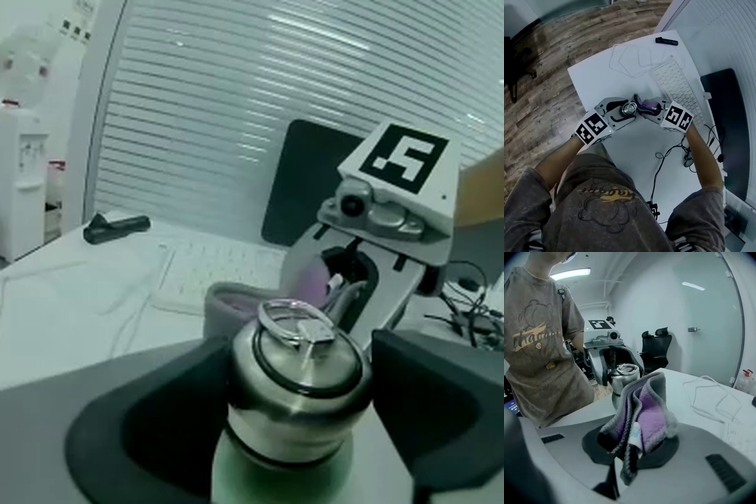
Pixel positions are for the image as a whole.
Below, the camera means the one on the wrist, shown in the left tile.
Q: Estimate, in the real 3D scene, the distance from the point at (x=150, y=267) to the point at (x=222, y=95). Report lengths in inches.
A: ~13.5 inches
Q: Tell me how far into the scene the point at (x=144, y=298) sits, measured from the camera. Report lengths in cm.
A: ~32.4 centimeters
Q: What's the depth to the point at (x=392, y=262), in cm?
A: ~17.5 centimeters
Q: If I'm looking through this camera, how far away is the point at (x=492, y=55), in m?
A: ~0.387 meters
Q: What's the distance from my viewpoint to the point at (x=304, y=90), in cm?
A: ~46.3 centimeters
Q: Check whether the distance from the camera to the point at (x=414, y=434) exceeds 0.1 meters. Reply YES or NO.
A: NO
